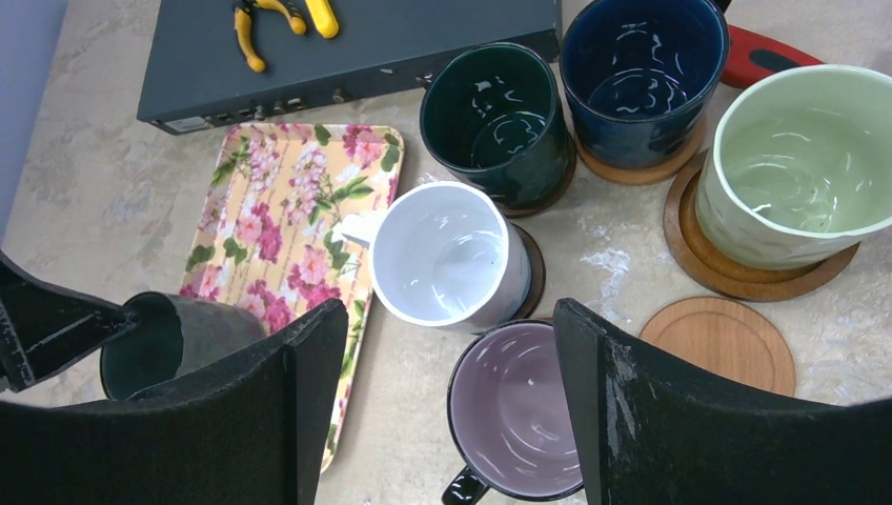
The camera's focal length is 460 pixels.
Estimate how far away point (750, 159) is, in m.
0.281
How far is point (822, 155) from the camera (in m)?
0.259
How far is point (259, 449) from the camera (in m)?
0.083
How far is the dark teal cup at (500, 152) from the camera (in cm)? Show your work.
Physical size ≈ 12.2 cm
Opposite edges: (472, 49), (518, 216)
Apparent size = √((518 − 472)² + (216 − 49)²) = 173 px
Depth = focal length × physical size / apparent size = 460 × 12.2 / 173 = 32.4 cm
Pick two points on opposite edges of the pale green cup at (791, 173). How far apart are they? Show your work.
Physical size ≈ 10.2 cm
Opposite edges: (791, 69), (791, 268)
Apparent size = 268 − 69 = 199 px
